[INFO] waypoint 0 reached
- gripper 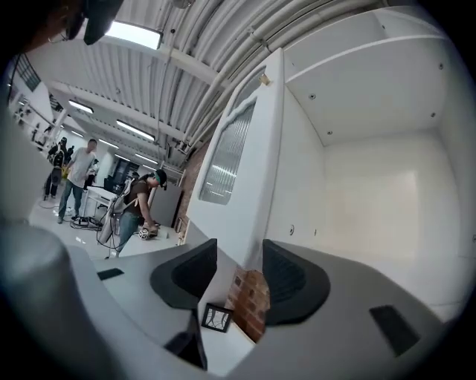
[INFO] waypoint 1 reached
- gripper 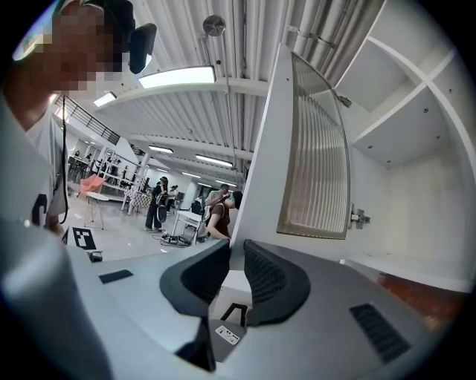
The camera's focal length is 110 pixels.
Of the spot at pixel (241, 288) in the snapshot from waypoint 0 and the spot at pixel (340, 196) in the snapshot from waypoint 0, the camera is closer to the spot at pixel (340, 196) in the snapshot from waypoint 0.
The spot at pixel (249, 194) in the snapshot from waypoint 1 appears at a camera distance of 11.5 centimeters.
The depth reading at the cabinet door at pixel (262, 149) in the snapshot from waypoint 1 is 12.4 centimeters.
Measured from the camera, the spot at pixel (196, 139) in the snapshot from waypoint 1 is 313.2 centimeters away.
